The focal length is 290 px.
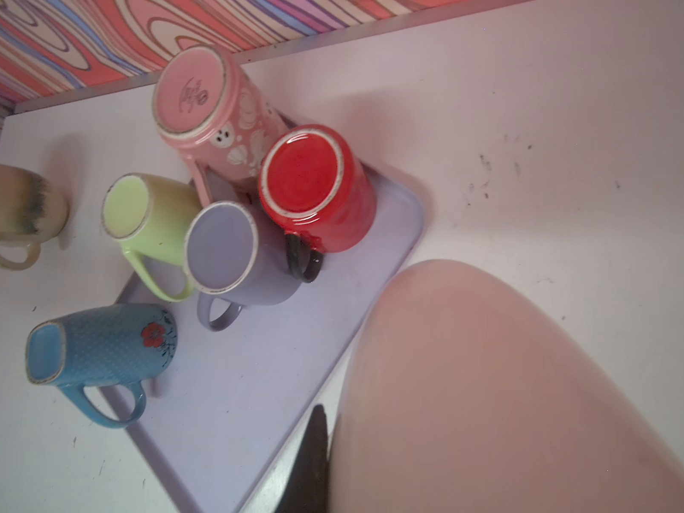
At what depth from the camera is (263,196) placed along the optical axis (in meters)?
0.229

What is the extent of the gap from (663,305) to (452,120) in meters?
0.217

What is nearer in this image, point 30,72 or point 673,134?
point 673,134

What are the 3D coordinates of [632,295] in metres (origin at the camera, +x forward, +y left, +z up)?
(0.226, -0.223, -0.028)

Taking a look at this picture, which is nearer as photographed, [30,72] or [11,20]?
[11,20]

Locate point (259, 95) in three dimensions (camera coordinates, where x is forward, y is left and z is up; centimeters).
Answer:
(24.9, 7.3, 13.2)

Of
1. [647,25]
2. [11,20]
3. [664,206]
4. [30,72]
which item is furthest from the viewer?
[30,72]

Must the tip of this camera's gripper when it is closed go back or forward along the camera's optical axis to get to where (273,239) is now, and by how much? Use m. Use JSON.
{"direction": "forward", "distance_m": 0.145}

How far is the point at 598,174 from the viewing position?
0.245 m

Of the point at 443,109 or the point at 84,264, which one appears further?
the point at 84,264

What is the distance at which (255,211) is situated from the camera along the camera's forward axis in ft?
0.779

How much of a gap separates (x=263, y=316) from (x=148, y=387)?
17.0 cm

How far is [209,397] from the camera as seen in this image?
310 millimetres

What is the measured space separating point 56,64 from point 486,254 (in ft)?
2.224

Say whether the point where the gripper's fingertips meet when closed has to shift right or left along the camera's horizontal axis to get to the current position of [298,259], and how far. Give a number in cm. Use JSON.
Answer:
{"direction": "left", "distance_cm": 3.4}

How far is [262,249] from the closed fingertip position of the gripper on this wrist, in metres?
0.155

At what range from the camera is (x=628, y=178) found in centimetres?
23.8

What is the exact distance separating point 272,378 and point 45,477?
0.352 metres

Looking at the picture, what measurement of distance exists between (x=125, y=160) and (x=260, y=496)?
440 mm

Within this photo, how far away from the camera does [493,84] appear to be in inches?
11.04

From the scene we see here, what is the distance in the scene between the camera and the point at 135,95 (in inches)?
16.76

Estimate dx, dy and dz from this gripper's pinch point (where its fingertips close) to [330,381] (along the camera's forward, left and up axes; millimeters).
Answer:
(182, 8, -62)

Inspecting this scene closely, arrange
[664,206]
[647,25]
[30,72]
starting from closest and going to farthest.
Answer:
1. [664,206]
2. [647,25]
3. [30,72]

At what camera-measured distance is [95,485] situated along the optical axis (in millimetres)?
337

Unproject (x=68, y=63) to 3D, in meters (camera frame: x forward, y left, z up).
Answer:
(0.441, 0.434, 0.288)

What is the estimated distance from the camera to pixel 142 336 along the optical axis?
29.5 centimetres

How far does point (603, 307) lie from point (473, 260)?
0.099 m
